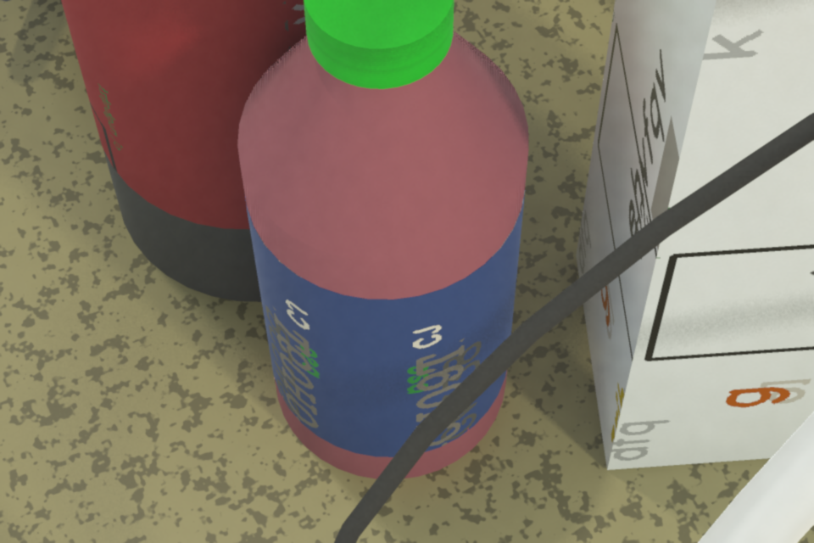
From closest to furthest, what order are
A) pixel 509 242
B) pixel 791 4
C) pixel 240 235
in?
pixel 791 4 < pixel 509 242 < pixel 240 235

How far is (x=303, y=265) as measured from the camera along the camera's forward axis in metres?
0.380

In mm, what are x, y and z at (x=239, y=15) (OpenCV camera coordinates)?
(-37, -57, 385)

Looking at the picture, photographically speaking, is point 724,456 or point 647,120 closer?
point 647,120

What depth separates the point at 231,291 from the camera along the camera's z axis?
493 mm

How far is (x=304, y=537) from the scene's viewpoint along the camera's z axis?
46.1 cm

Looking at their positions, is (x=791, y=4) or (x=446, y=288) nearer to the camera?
(x=791, y=4)

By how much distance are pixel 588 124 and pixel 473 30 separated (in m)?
0.050

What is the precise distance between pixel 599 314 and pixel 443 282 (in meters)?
0.094

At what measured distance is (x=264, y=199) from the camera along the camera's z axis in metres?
0.374

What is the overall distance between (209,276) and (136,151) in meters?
0.055

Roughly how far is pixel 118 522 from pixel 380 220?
0.478 ft

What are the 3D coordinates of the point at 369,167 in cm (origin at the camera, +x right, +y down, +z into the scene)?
(-0.8, -2.2, 35.8)

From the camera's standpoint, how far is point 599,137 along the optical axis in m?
0.441

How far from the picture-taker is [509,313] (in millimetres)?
432

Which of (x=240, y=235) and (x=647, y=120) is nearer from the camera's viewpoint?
(x=647, y=120)

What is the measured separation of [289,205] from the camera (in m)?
0.369

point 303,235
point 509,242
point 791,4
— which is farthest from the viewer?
point 509,242

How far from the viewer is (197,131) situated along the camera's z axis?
1.393ft

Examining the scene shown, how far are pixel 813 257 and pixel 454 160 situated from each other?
3.26 inches

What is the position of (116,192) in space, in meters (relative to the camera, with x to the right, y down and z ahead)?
(-0.083, -0.023, 0.493)

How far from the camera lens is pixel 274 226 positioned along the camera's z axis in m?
0.375

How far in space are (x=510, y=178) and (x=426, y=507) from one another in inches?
4.87
